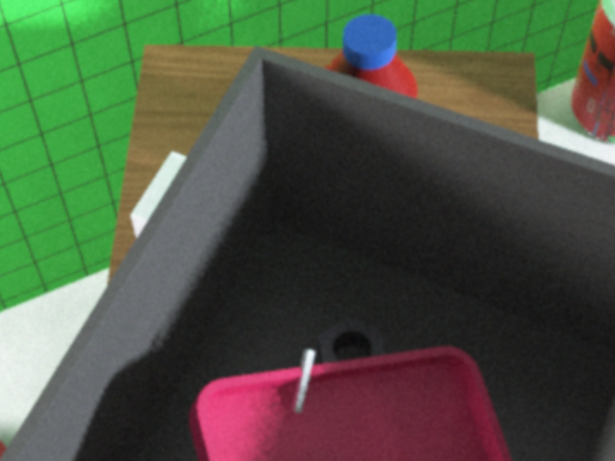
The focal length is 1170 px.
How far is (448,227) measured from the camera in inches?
27.96

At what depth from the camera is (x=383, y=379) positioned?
0.640 meters

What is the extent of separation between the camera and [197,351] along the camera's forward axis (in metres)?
0.742

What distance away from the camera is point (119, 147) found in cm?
123.8

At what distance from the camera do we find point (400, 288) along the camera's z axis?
767 millimetres

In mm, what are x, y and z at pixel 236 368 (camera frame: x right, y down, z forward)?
(-45, 88, 736)

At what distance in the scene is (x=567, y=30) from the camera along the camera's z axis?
57.70 inches

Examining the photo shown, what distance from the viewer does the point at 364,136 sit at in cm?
67.3

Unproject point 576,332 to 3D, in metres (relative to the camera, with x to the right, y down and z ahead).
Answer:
(0.167, 0.064, 0.744)

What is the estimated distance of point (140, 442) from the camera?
69.7 centimetres

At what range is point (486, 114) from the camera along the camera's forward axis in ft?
2.779
